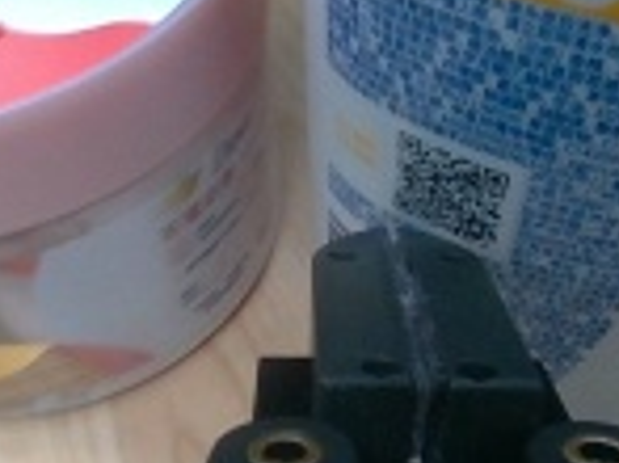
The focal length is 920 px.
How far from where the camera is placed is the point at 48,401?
0.504 feet

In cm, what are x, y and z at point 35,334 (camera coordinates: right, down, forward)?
(-4.2, 1.6, 13.8)

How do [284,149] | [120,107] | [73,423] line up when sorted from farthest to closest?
[284,149]
[73,423]
[120,107]

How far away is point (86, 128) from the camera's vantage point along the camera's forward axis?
0.114 meters

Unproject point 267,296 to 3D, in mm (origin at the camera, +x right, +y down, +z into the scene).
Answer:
(-8, 12, 173)

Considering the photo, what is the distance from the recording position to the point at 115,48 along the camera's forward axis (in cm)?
11.3

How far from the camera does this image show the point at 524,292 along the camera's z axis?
99 mm

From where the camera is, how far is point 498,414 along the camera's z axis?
2.96 inches

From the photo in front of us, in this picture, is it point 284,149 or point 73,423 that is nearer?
point 73,423

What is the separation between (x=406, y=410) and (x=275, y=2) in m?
0.166

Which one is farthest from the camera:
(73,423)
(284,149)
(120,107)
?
(284,149)

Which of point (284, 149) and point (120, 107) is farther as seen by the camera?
point (284, 149)

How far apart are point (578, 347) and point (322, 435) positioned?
0.143ft

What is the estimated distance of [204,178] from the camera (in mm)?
138

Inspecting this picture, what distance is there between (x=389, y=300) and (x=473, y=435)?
17 mm

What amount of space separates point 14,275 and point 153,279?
0.073 feet

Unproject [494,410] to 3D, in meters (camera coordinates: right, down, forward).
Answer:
(0.015, 0.015, 0.075)

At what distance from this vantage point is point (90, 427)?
157 mm

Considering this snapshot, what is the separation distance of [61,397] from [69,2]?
6.9 centimetres

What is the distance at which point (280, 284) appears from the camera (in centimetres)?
17.5

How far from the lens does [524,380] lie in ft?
0.247
